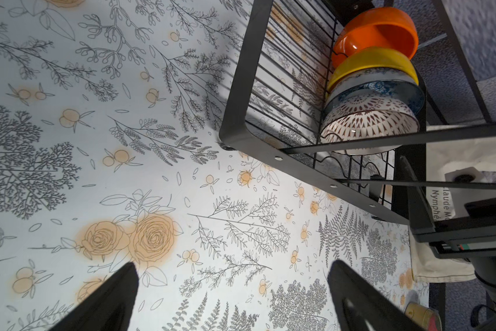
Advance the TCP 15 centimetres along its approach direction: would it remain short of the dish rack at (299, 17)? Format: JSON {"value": true}
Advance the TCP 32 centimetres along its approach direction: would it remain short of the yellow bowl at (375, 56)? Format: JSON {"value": false}
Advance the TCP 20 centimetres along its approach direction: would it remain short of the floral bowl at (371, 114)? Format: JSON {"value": false}
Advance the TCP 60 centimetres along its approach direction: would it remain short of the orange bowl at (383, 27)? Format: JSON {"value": false}
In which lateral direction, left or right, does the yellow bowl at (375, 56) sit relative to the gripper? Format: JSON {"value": "right"}
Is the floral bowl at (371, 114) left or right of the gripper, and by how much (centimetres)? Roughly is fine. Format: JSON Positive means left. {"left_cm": -17}
